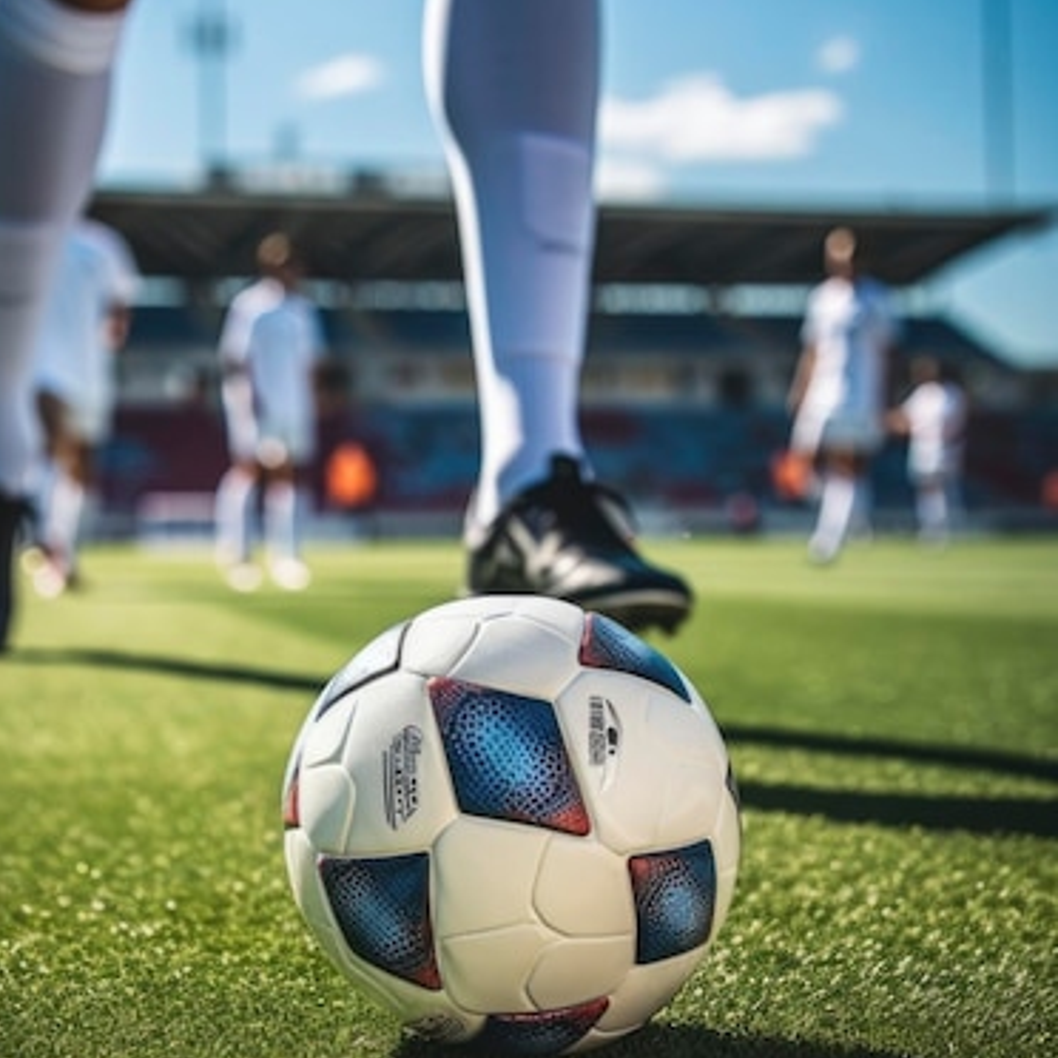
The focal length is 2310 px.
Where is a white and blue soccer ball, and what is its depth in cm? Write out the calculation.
Location: (513, 823)
Opposite edges: (348, 664), (678, 988)
Apparent size = sqrt((678 - 348)**2 + (988 - 664)**2) = 462 px
True size ~ 21.8 cm
Distance = focal length * true size / apparent size = 2310 * 21.8 / 462 = 109.0 cm
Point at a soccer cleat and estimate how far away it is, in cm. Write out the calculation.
Location: (575, 553)
Opposite edges: (496, 519), (692, 601)
Apparent size = sqrt((692 - 496)**2 + (601 - 519)**2) = 212 px
True size ~ 13.5 cm
Distance = focal length * true size / apparent size = 2310 * 13.5 / 212 = 147.1 cm
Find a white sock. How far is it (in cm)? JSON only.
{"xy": [521, 143], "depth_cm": 157.2}
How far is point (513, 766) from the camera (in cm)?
108.7
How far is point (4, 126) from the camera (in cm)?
179.0
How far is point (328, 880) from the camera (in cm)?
110.4
